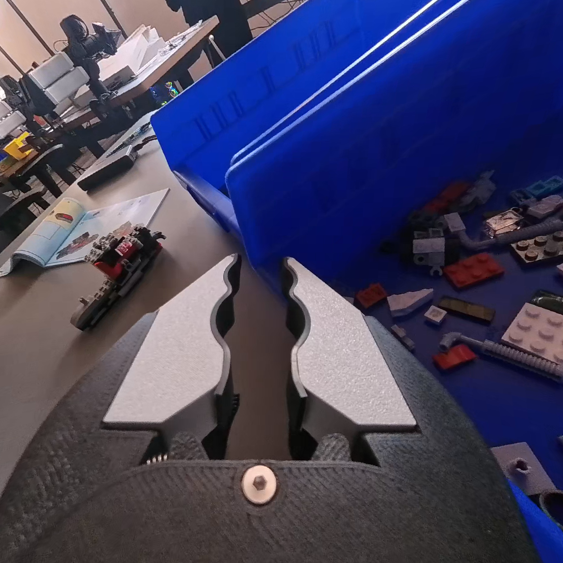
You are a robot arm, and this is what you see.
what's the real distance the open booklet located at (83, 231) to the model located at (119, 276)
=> 9 inches
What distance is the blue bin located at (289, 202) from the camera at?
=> 6 inches
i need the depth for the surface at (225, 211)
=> 9 inches
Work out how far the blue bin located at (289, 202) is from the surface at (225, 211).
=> 3 inches
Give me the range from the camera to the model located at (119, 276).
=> 11 inches
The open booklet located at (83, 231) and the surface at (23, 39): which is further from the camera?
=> The surface at (23, 39)
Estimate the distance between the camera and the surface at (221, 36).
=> 84 inches
